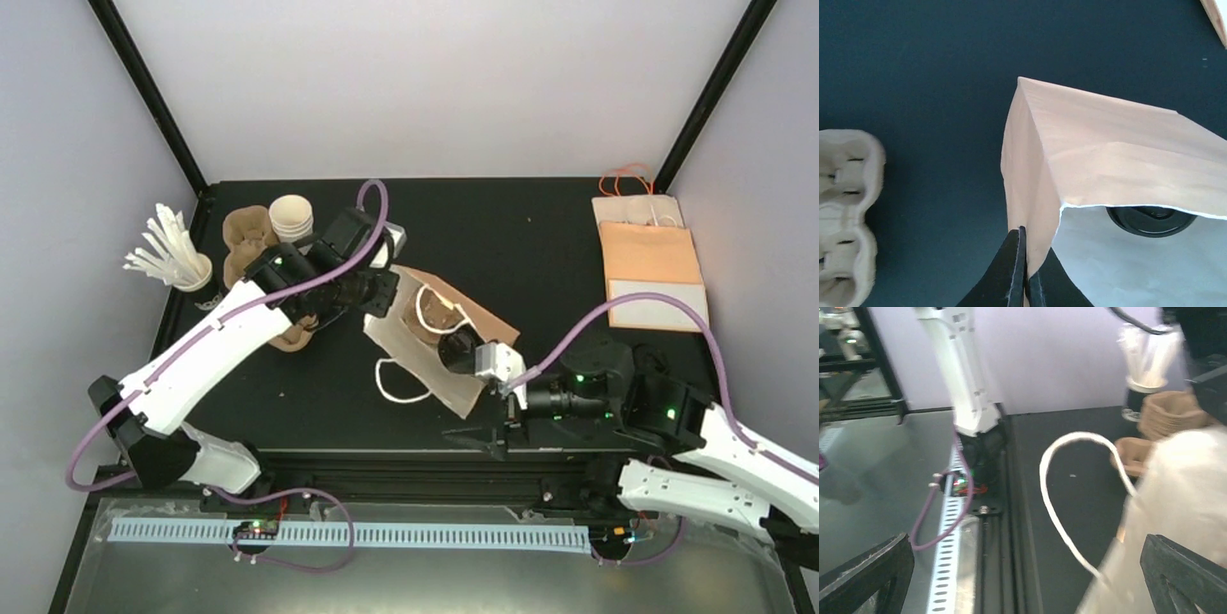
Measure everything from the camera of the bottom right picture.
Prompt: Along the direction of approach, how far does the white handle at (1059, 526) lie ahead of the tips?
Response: Looks like 0.29m.

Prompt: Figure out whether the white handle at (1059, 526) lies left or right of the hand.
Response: Right, judging by the image.

